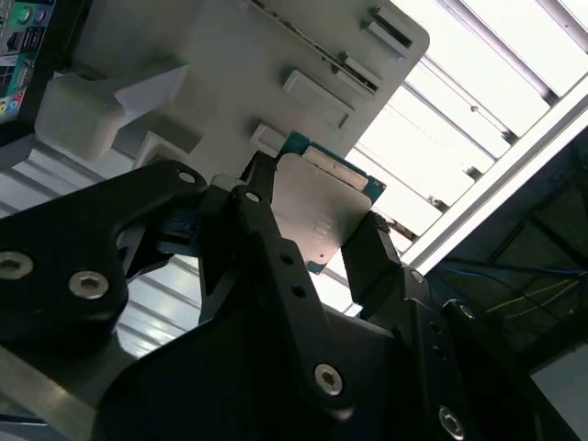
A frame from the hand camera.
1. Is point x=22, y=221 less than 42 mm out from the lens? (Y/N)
N
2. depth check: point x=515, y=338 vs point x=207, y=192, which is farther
It's point x=515, y=338.
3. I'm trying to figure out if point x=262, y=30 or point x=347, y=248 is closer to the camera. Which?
Point x=347, y=248 is nearer the lens.
